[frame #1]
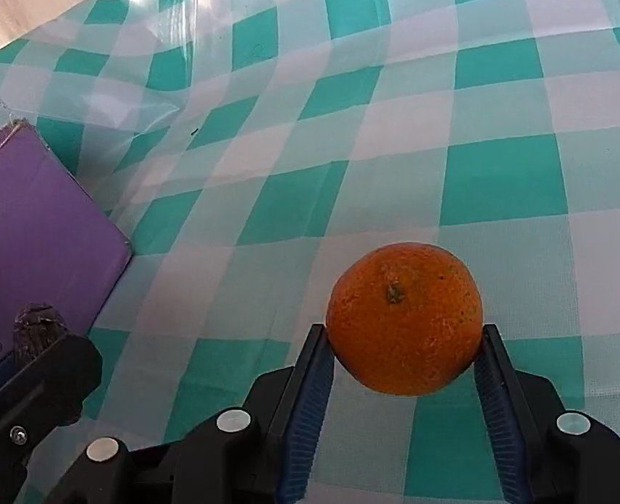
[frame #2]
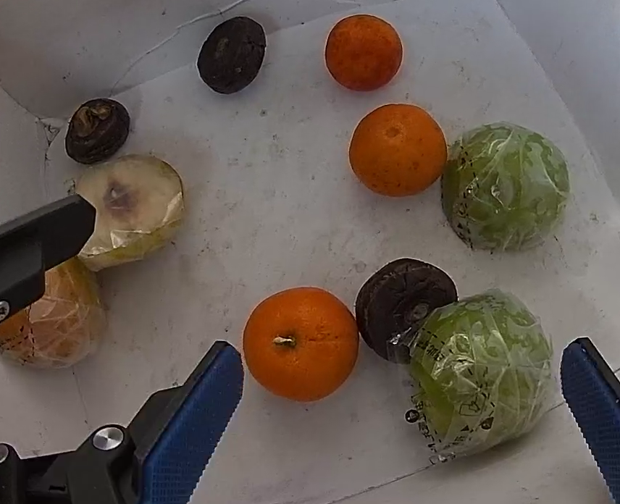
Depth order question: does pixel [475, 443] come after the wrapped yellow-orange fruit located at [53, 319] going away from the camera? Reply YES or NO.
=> NO.
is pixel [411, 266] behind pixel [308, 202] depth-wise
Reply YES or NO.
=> NO.
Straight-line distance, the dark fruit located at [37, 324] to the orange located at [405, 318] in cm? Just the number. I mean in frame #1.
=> 11.6
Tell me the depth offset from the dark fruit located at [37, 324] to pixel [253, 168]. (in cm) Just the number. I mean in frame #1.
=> 16.9
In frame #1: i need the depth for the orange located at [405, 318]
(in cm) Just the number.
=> 10.2
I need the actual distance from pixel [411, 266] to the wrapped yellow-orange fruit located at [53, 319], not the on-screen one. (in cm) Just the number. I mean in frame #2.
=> 15.1
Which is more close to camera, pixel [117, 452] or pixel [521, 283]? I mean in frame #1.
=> pixel [117, 452]
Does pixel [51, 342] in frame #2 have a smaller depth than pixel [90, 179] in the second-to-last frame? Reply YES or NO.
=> YES.
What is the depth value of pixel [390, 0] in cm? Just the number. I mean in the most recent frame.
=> 23.5
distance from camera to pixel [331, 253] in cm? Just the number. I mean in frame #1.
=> 21.0
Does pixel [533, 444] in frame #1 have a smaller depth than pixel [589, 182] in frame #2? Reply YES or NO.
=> YES.
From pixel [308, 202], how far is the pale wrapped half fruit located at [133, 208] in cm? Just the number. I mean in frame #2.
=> 8.2
